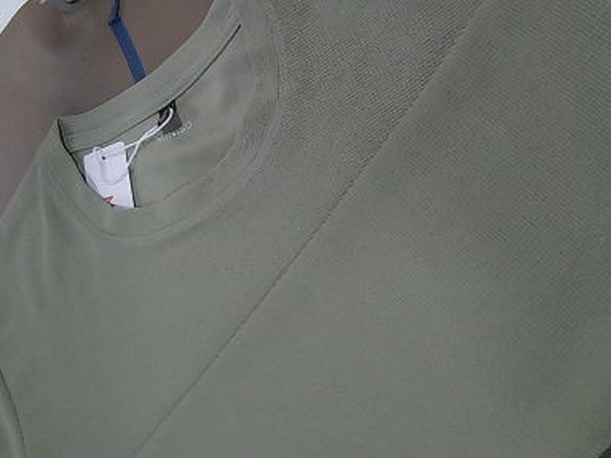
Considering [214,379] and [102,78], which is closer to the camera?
[214,379]

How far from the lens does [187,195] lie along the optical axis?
44.9 cm

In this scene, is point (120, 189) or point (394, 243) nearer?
point (394, 243)

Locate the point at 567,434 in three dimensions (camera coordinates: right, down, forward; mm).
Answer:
(116, 91, 332)

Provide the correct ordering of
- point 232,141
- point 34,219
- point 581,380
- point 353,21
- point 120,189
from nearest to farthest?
1. point 581,380
2. point 353,21
3. point 232,141
4. point 120,189
5. point 34,219

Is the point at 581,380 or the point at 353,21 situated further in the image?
the point at 353,21

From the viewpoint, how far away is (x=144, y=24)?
46.5 cm

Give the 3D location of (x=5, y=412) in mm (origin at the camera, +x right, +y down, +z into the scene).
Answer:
(-216, 132, 534)

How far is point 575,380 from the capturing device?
1.083 ft

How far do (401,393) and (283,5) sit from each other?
0.220 m

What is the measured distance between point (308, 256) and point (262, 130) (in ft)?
0.256

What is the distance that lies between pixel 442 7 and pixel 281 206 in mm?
137

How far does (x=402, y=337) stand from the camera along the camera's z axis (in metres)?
0.374

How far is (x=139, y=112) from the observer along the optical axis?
18.44 inches

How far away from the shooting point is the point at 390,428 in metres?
0.378

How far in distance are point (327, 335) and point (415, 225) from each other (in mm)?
77

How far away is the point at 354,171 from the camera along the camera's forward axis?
0.390m

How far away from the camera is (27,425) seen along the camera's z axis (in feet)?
1.713

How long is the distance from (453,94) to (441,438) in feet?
0.549

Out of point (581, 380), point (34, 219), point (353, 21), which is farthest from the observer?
point (34, 219)

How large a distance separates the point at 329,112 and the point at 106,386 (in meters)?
0.235

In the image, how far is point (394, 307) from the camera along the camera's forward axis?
0.376m

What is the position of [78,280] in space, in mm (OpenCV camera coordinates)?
(-153, 34, 497)
